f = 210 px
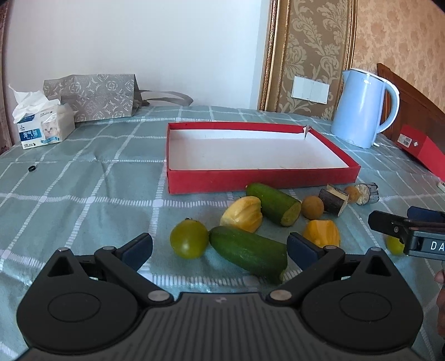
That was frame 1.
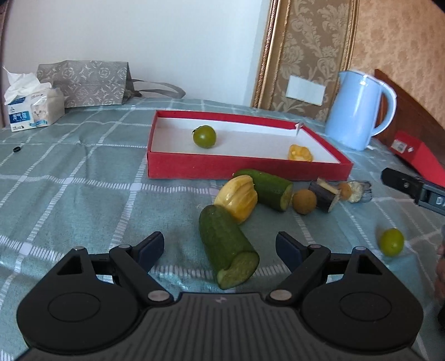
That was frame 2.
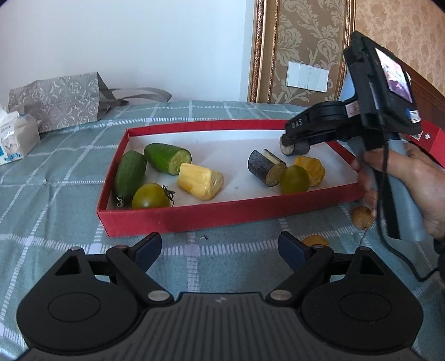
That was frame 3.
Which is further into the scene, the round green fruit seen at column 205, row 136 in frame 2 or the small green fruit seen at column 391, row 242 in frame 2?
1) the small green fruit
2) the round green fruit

2)

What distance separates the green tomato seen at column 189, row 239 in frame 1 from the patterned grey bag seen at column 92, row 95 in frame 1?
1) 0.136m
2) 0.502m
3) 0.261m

2)

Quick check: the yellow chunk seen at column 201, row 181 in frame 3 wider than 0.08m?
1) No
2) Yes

1)

